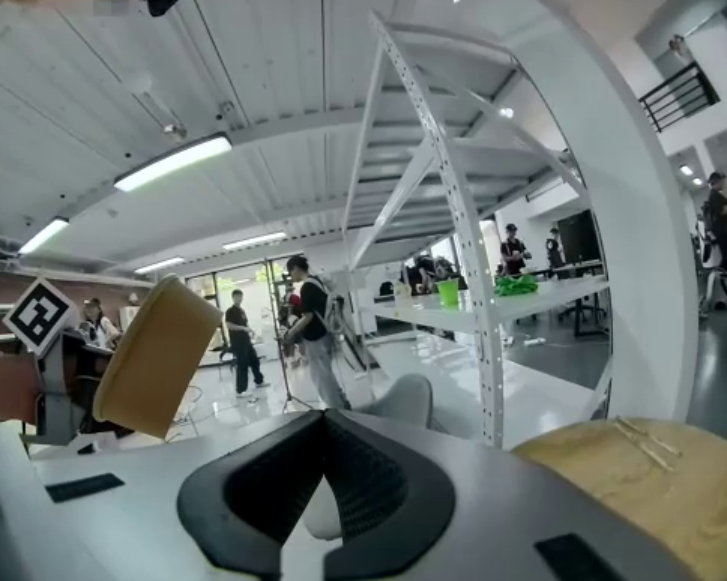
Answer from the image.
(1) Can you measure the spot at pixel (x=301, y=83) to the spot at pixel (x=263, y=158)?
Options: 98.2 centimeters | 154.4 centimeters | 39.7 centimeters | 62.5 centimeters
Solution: 98.2 centimeters
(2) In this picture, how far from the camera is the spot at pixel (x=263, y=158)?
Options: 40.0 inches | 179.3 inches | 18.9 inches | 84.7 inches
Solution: 84.7 inches
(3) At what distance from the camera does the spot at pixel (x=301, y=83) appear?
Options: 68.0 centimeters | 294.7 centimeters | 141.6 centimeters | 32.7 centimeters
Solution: 141.6 centimeters
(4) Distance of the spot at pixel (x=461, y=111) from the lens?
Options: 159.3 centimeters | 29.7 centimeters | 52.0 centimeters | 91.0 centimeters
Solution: 91.0 centimeters
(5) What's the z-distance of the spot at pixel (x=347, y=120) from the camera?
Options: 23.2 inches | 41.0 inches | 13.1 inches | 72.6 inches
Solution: 72.6 inches
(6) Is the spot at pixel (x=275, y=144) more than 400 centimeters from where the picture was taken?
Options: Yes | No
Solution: No
